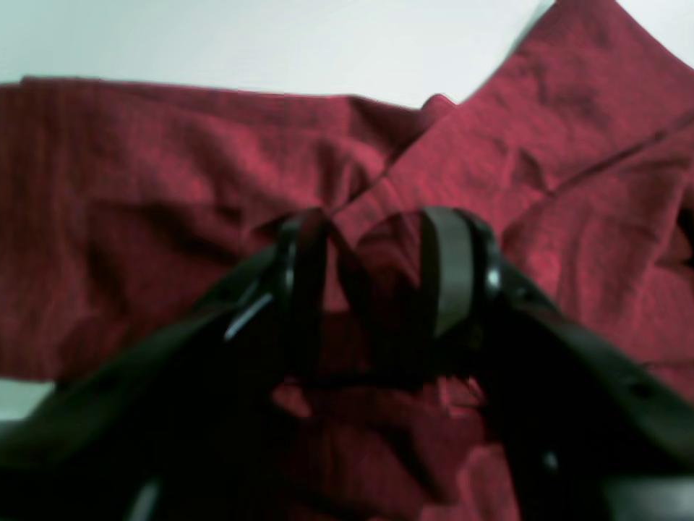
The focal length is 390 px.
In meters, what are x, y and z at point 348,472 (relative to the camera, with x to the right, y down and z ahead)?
(0.001, 0.061, 0.113)

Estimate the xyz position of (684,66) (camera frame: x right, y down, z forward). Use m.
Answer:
(0.143, -0.082, 0.153)

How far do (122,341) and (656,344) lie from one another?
0.176 metres

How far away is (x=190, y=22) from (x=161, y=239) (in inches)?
2.93

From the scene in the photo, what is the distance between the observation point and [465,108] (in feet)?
0.460

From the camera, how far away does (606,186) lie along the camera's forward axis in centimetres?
14.0

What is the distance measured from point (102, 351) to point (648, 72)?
0.223 meters

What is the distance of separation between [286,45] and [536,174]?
10.1cm

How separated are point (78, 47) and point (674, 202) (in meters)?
0.217

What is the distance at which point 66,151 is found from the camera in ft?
0.415

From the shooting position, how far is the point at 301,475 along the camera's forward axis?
0.114 meters

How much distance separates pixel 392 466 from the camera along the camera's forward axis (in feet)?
0.379

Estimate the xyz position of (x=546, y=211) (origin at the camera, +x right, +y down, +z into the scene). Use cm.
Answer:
(7.3, -1.8, 13.8)

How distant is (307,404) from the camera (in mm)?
118

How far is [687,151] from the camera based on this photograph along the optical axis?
0.142 metres

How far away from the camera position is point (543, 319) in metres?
0.070

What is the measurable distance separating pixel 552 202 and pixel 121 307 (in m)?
0.147

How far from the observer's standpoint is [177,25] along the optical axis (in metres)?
0.138
